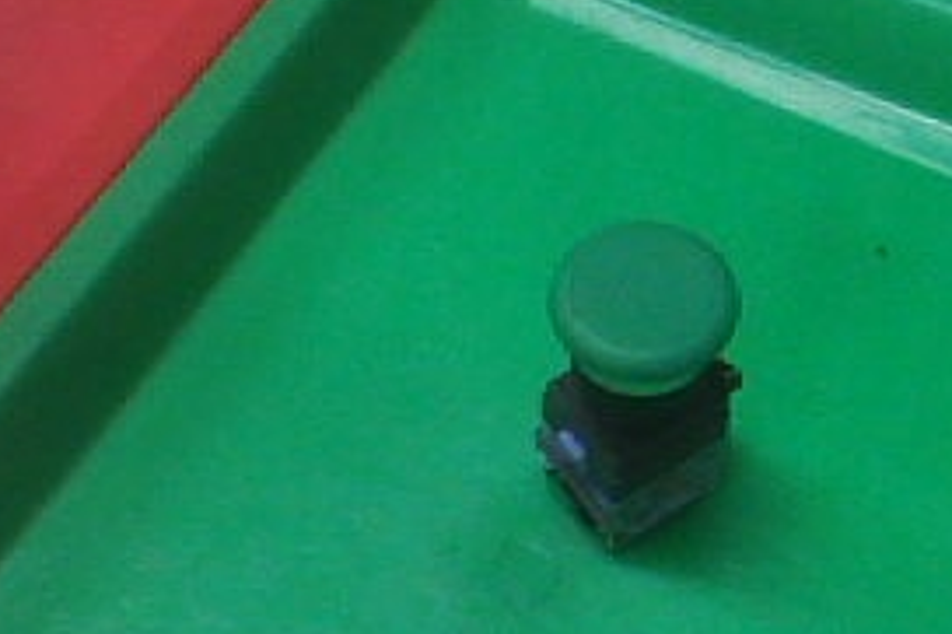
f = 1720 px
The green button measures 4 cm across.
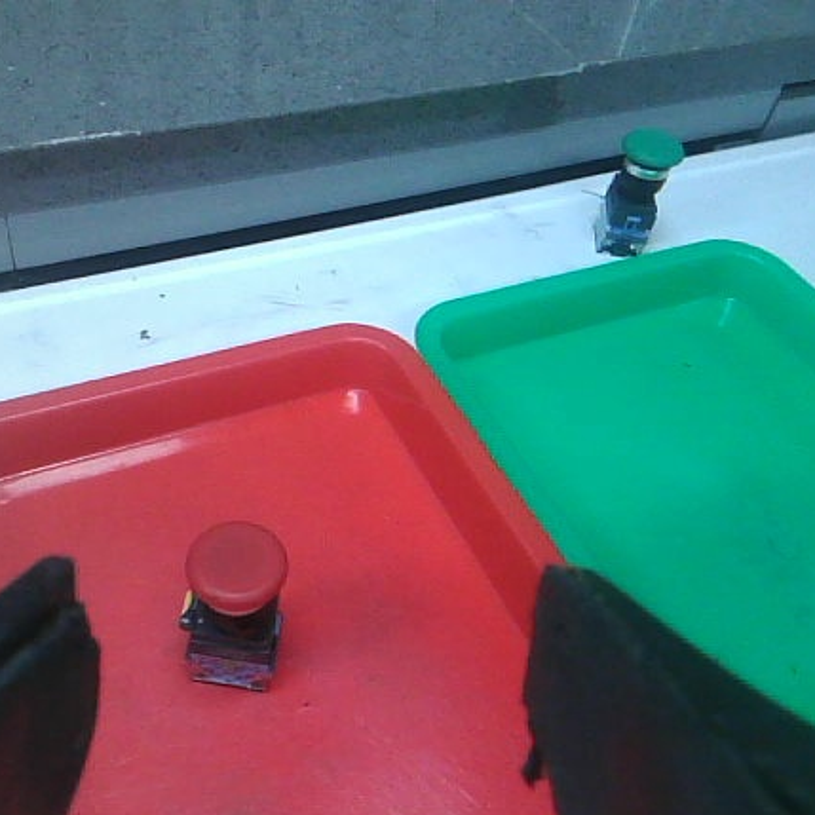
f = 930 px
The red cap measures 4 cm across.
